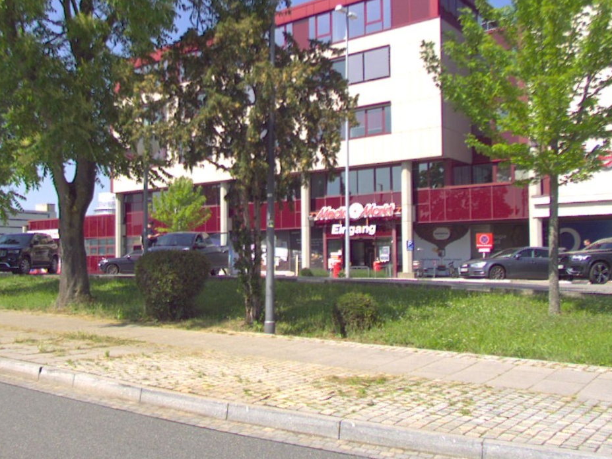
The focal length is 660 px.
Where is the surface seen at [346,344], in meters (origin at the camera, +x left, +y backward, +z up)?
(-0.51, -8.97, -1.49)

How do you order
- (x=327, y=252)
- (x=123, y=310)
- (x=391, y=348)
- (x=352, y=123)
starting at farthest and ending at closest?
1. (x=327, y=252)
2. (x=123, y=310)
3. (x=352, y=123)
4. (x=391, y=348)

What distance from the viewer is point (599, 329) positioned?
30.9 ft

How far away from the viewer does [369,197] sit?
44.9 meters

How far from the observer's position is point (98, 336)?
9823 millimetres

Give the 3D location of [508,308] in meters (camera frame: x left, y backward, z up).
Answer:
(-3.17, -11.15, -1.23)

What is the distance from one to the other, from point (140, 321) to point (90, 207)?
3.35m

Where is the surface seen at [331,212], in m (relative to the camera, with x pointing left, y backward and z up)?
(-1.62, -45.45, 1.10)

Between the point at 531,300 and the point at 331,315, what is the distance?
3379 millimetres

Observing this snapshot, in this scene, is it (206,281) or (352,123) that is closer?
(352,123)

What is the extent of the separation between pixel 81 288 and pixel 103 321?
2102mm

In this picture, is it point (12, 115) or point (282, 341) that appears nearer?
point (282, 341)

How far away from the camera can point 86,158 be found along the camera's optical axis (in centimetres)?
1167

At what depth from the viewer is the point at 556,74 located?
9869mm

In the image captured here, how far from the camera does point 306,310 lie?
11.8m

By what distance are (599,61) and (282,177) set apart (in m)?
4.58

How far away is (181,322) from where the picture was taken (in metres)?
11.5

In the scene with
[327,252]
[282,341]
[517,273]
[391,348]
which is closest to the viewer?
[391,348]

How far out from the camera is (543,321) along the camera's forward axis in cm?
1006

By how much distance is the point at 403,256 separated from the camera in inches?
1672

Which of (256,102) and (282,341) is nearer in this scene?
(282,341)

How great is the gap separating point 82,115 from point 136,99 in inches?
41.3

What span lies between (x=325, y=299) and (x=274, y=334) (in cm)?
291
